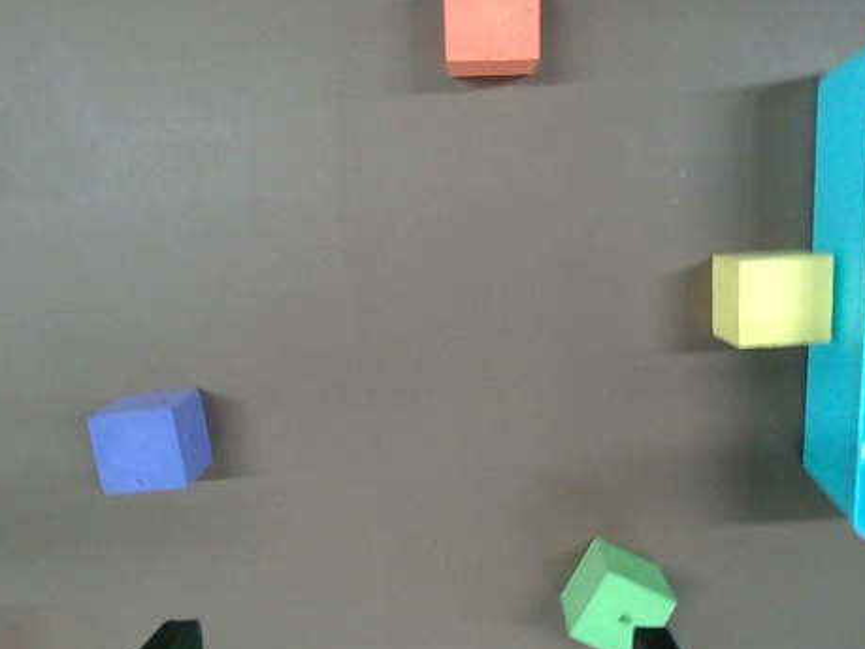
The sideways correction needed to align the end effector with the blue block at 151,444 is 21cm left.
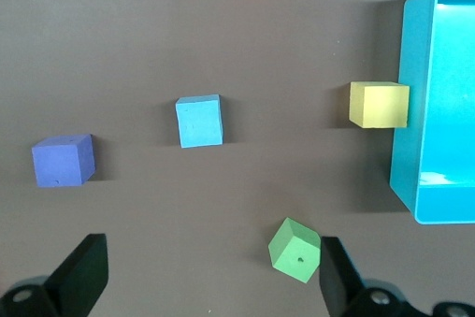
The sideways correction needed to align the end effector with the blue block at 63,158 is 23cm left.
